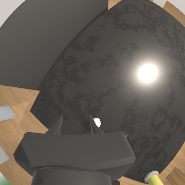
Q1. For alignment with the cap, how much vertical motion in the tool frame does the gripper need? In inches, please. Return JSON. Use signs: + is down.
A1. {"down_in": 4.3}

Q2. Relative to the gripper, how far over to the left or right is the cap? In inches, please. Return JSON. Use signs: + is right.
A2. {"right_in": 2.3}

